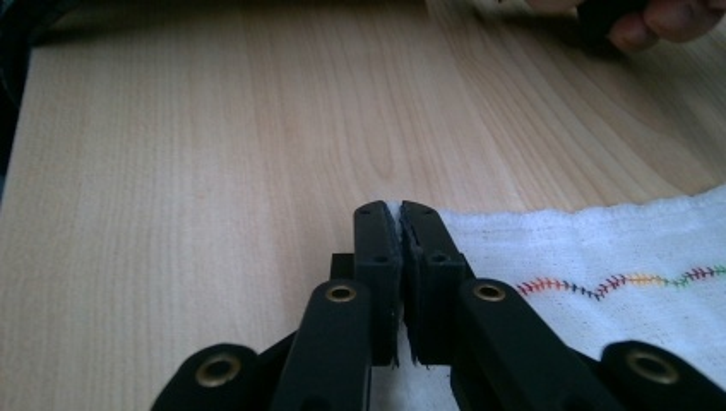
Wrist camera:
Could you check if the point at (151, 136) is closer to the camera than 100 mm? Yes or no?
No
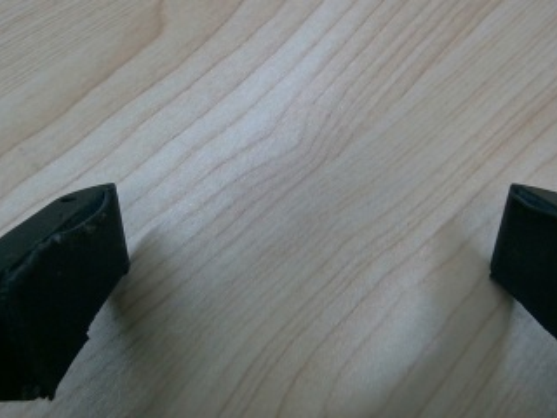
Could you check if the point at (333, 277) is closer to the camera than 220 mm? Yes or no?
Yes
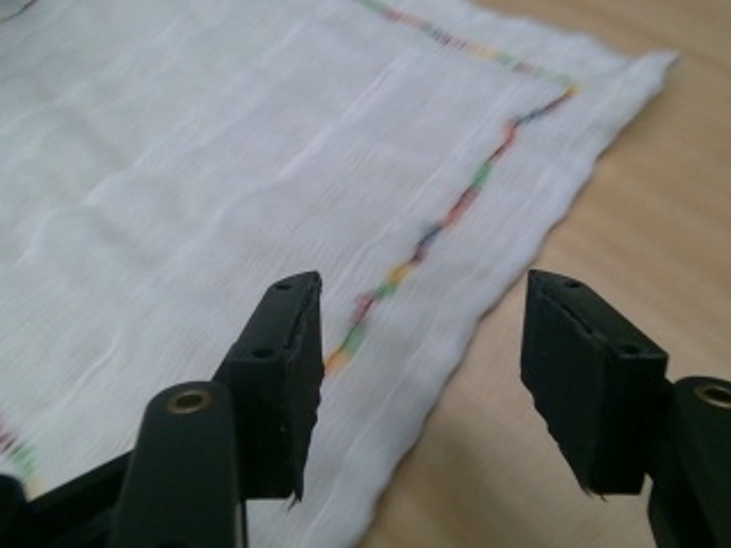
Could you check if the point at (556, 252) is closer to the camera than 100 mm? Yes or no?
No
